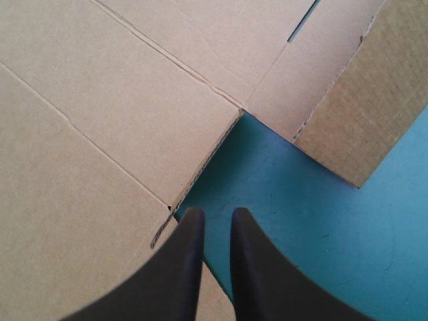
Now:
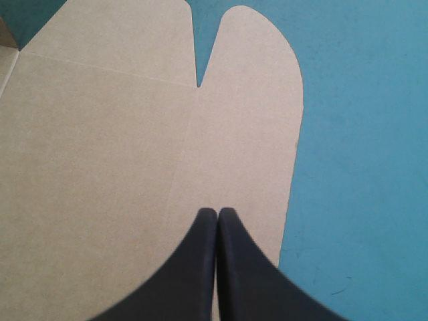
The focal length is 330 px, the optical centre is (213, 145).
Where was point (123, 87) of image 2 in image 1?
[170, 79]
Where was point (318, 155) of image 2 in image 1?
[417, 152]
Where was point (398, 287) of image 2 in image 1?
out of view
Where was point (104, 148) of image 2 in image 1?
[160, 152]
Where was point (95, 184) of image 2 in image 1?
[156, 191]
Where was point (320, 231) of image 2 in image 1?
[414, 247]
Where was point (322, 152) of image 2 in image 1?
[423, 149]
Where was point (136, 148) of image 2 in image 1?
[192, 151]
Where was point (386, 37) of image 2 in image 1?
out of view
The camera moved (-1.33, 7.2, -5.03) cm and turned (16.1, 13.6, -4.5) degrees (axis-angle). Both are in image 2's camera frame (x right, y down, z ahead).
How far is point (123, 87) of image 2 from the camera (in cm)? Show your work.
Match in image 1: (170, 79)
Lens distortion: small
With the camera's turn undone = (170, 79) rotated by (-16.1, -13.6, 4.5) degrees = (89, 165)
Disparity in y = 165 - 87 = 78 px
Pixels from centre = 165 - 145 = 20 px
Depth = (focal length * move down - pixels from centre * move ahead) / disparity = (330 * 7.2 - 20 * (-5.03)) / 78 = (2376 - (-100.6)) / 78 = 2476.6 / 78 = 31.8 cm
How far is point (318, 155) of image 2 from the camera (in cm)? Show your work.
Match in image 1: (417, 152)
Lens distortion: small
With the camera's turn undone = (417, 152) rotated by (-16.1, -13.6, 4.5) degrees = (323, 255)
Disparity in y = 255 - 155 = 100 px
Pixels from centre = 255 - 145 = 110 px
Depth = (focal length * move down - pixels from centre * move ahead) / disparity = (330 * 7.2 - 110 * (-5.03)) / 100 = (2376 - (-553.3)) / 100 = 2929.3 / 100 = 29.3 cm
